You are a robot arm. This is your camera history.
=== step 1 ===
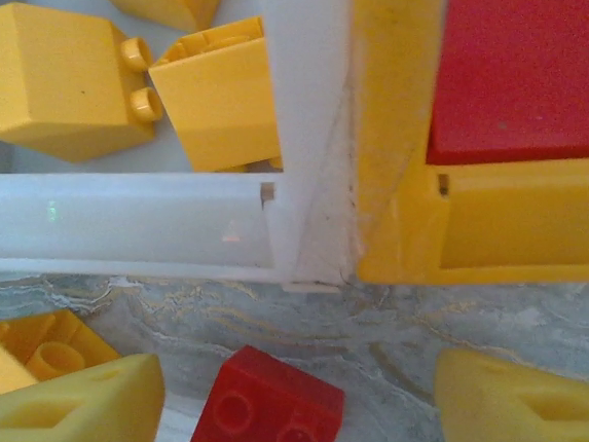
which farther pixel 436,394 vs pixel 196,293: Pixel 196,293
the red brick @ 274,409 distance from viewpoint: 9.1 cm
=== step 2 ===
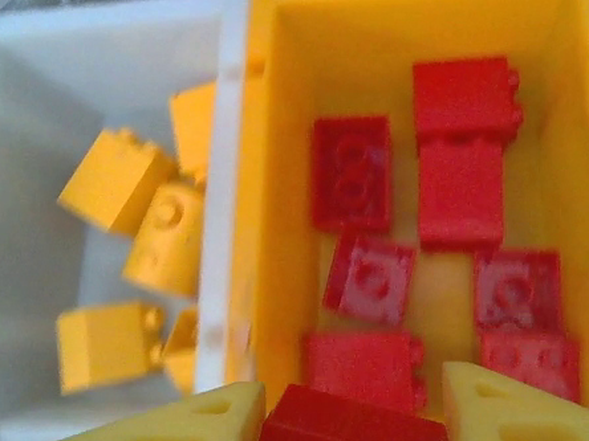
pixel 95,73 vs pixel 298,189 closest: Pixel 298,189
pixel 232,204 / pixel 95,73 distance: 11.2 cm
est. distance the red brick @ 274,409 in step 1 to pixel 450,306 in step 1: 5.4 cm
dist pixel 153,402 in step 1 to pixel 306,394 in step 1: 3.5 cm
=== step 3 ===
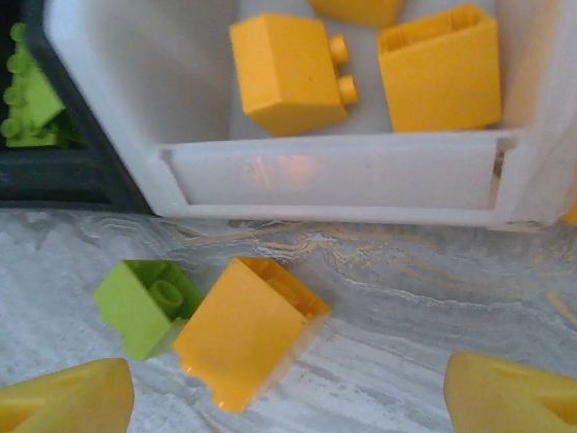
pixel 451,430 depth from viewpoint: 13.0 cm
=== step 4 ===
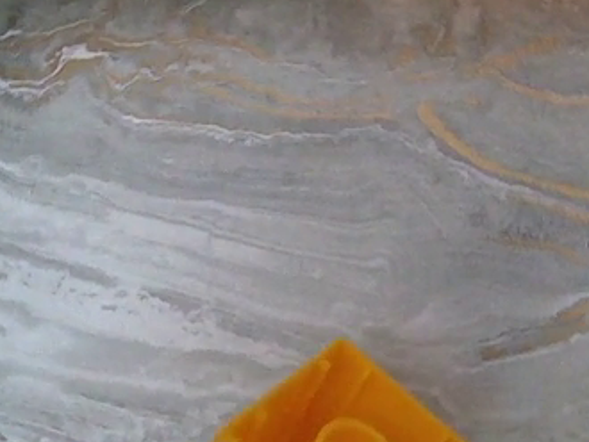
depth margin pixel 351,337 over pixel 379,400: 3.2 cm
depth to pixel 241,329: 14.5 cm
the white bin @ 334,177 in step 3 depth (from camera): 11.1 cm
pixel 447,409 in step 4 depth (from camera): 13.3 cm
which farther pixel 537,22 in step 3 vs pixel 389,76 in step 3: Pixel 389,76 in step 3
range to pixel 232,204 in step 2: 16.9 cm
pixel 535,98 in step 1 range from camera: 7.1 cm
